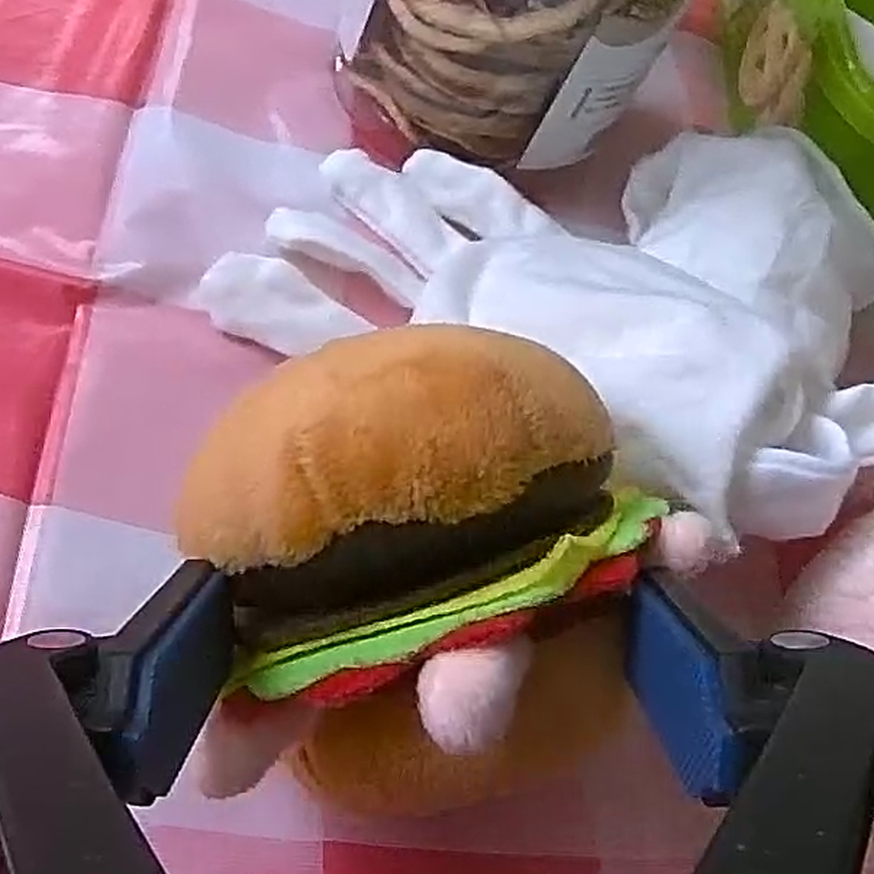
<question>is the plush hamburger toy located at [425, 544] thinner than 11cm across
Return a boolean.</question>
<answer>True</answer>
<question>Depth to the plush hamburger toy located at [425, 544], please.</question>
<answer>0.137m.</answer>
